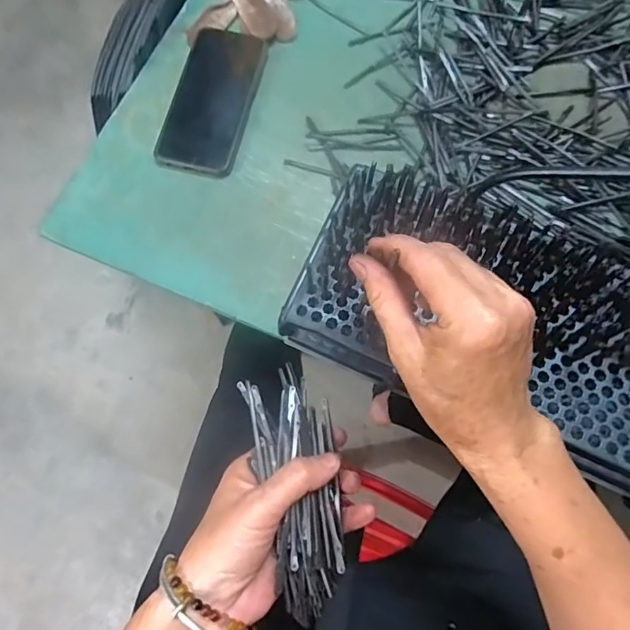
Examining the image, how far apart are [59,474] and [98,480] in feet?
0.262

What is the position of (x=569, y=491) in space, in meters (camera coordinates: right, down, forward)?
(0.124, 0.086, 0.229)

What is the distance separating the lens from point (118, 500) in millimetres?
933

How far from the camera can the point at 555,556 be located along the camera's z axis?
0.734 ft

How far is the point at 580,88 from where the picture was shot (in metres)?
0.481

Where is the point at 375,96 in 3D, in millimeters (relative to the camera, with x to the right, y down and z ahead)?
(62, -226, 484)

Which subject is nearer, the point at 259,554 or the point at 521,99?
the point at 259,554

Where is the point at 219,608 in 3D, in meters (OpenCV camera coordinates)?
(-0.052, 0.159, 0.255)

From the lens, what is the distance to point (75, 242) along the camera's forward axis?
0.434m

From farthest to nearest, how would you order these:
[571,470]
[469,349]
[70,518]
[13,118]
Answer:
[13,118]
[70,518]
[571,470]
[469,349]

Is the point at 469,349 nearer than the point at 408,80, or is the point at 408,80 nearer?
the point at 469,349

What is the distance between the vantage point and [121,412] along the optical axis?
979mm

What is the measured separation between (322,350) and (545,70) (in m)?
0.388

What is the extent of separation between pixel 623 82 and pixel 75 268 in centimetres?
102.7

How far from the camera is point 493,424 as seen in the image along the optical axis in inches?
9.01

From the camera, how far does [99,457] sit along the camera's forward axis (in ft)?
3.108

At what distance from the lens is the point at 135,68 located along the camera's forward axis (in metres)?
0.490

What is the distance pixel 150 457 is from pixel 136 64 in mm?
738

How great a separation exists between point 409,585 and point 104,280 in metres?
0.900

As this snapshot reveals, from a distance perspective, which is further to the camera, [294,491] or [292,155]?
[292,155]

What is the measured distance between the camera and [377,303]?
25.1 cm

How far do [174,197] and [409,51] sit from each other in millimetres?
288

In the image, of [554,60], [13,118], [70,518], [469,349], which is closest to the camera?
[469,349]
